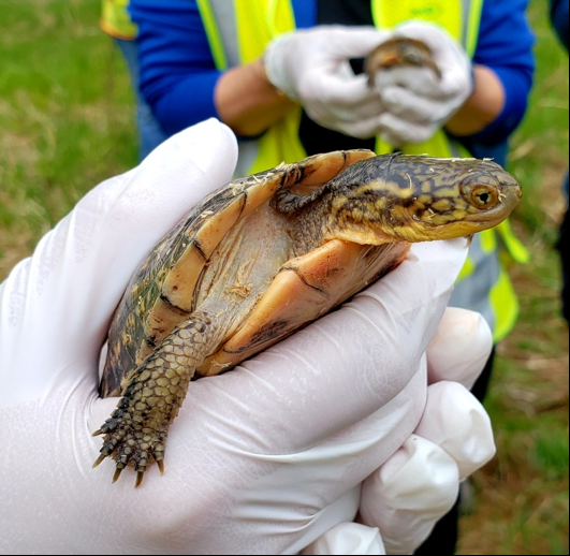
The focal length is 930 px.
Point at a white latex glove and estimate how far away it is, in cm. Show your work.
Position in the image: (327, 76)
Opposite edges: (286, 34), (377, 130)
Apparent size = sqrt((377 - 286)^2 + (130 - 34)^2) = 132 px
Real size ≈ 13.0 cm
Depth = focal length * real size / apparent size = 930 * 13.0 / 132 = 91.6 cm
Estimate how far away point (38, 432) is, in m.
0.727
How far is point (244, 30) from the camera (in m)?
1.022
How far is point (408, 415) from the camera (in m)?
0.761
